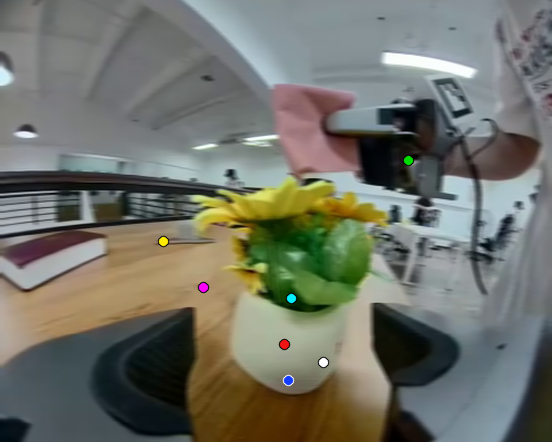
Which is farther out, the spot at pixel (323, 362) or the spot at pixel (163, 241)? The spot at pixel (163, 241) is more distant.
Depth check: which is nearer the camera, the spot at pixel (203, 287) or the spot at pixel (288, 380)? The spot at pixel (288, 380) is in front.
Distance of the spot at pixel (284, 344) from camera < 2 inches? No.
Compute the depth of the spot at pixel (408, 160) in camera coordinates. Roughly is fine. Roughly 6 inches from the viewpoint.
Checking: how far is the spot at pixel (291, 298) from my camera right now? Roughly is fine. Roughly 4 inches from the viewpoint.
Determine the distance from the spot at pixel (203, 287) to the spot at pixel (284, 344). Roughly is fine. They're about 8 inches apart.
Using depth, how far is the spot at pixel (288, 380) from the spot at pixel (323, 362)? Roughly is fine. Roughly 1 inch in a straight line.
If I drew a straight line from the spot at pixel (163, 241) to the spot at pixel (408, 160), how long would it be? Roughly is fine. ~23 inches
